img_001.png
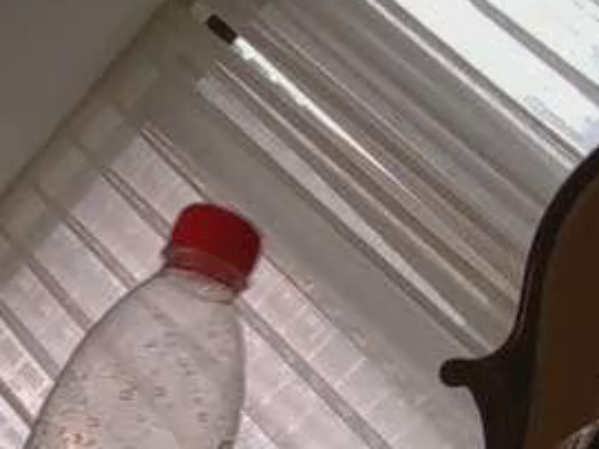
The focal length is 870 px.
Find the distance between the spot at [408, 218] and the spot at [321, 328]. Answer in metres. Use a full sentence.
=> Between the spot at [408, 218] and the spot at [321, 328], the distance is 0.40 meters.
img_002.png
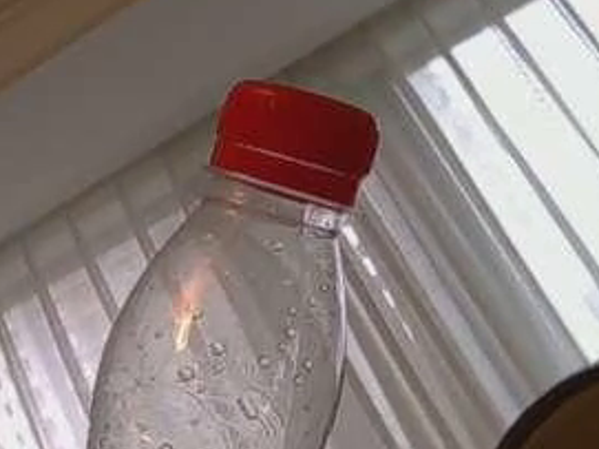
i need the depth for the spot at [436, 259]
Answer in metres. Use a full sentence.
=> The spot at [436, 259] has a depth from the camera of 2.62 meters.
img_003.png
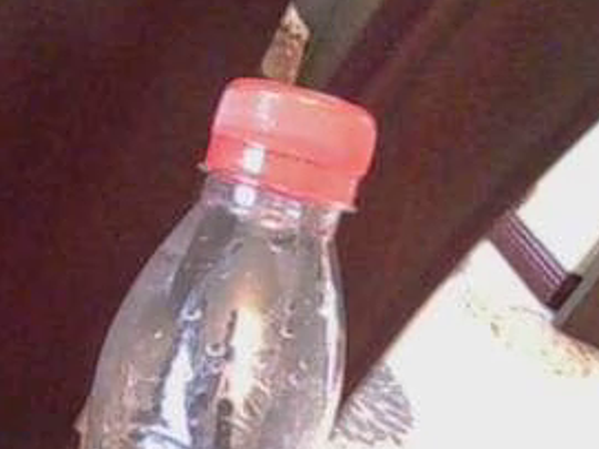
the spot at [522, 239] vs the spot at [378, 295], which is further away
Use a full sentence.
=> Of the two, the spot at [522, 239] and the spot at [378, 295], the farther is the spot at [522, 239].
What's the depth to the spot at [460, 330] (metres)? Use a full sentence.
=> The spot at [460, 330] appears at a camera distance of 1.74 meters.
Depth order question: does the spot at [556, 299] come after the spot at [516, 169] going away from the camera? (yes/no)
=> yes
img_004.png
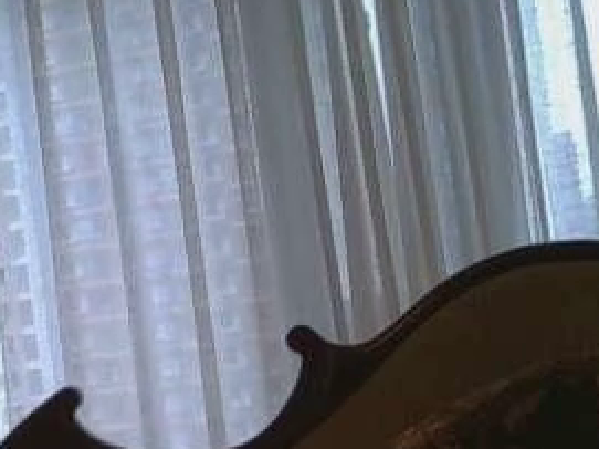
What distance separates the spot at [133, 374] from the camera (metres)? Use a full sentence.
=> The camera depth at the spot at [133, 374] is 2.48 meters.
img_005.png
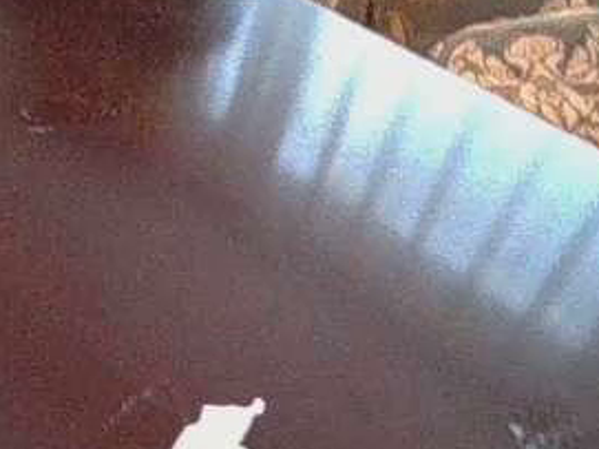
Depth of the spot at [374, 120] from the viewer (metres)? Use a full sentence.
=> The camera depth at the spot at [374, 120] is 0.44 meters.
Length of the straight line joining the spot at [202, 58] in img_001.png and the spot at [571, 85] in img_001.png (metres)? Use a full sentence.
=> The estimated distance from the spot at [571, 85] in img_001.png to the spot at [202, 58] in img_001.png is 1.06 meters.
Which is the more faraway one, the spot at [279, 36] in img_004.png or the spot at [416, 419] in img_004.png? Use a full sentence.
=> Of the spot at [279, 36] in img_004.png and the spot at [416, 419] in img_004.png, the one with the larger depth is the spot at [279, 36] in img_004.png.
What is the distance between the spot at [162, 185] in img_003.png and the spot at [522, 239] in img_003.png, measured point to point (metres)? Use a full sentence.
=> The estimated distance from the spot at [522, 239] in img_003.png to the spot at [162, 185] in img_003.png is 1.66 meters.
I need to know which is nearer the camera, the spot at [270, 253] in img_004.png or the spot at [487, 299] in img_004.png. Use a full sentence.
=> Checking the spot at [270, 253] in img_004.png against the spot at [487, 299] in img_004.png, the one with less depth is the spot at [487, 299] in img_004.png.
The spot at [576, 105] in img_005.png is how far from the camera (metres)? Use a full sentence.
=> Along the camera's viewing axis, the spot at [576, 105] in img_005.png is 1.27 meters out.
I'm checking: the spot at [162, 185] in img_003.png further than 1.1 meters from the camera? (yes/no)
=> no
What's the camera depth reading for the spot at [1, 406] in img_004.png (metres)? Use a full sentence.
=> In camera coordinates, the spot at [1, 406] in img_004.png has a depth of 2.50 meters.
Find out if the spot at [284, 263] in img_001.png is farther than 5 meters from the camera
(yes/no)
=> no
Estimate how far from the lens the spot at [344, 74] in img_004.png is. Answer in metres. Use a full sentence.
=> The distance from the camera to the spot at [344, 74] in img_004.png is 2.54 meters.
